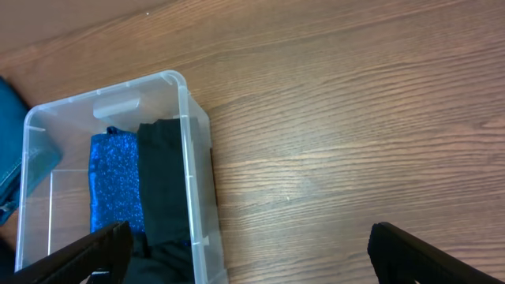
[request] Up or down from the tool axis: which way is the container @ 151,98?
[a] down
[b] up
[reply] [a]
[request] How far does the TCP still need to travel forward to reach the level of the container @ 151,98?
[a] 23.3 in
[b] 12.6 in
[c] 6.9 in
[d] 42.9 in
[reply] [b]
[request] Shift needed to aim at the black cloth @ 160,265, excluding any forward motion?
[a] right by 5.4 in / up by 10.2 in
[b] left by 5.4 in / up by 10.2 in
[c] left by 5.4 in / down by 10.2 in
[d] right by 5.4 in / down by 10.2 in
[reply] [c]
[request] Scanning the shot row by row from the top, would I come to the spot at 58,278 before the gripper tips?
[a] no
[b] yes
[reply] [a]
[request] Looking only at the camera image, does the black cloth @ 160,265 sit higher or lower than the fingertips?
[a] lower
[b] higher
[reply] [a]
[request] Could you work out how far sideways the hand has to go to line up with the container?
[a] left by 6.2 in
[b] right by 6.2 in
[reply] [a]
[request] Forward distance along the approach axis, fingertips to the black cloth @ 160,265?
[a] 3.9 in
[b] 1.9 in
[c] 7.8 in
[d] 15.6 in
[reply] [c]
